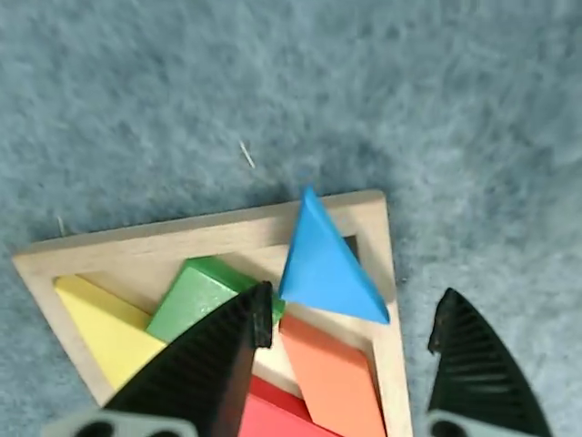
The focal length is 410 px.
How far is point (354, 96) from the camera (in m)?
0.109
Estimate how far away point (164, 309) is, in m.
0.135
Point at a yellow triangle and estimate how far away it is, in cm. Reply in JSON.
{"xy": [110, 323], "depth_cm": 14.0}
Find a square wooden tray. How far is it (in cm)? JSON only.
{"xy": [134, 261], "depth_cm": 12.9}
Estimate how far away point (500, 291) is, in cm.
13.3
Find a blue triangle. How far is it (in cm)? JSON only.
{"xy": [324, 277], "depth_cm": 11.6}
